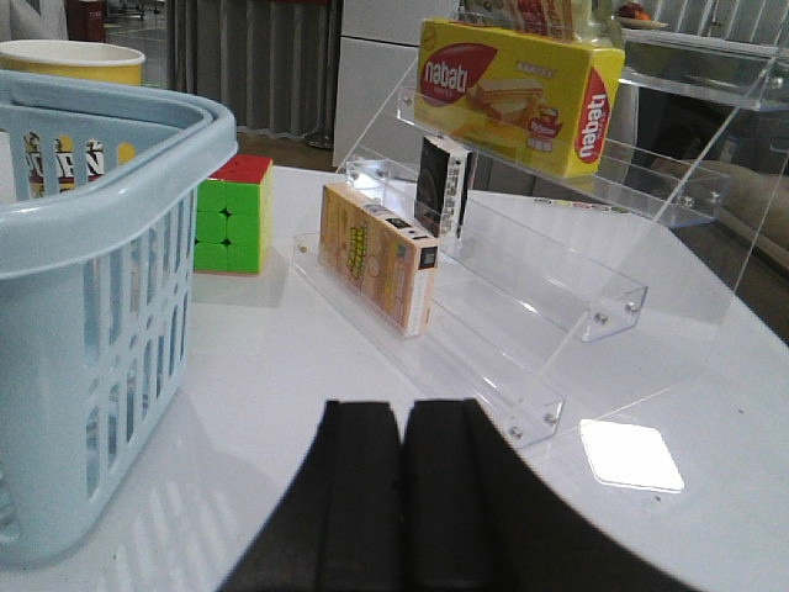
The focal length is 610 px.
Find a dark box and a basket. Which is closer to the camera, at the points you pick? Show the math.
Dark box: at (444, 185), depth ≈ 48.5 cm
Basket: at (86, 210), depth ≈ 20.0 cm
Compare the depths: 20.0 < 48.5
Closer: basket
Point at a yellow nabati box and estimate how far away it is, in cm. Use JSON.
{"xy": [518, 86], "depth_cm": 46.8}
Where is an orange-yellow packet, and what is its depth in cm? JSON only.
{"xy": [372, 253], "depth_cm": 51.3}
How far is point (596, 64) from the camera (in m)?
0.416
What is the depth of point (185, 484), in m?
0.339
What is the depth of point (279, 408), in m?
0.405
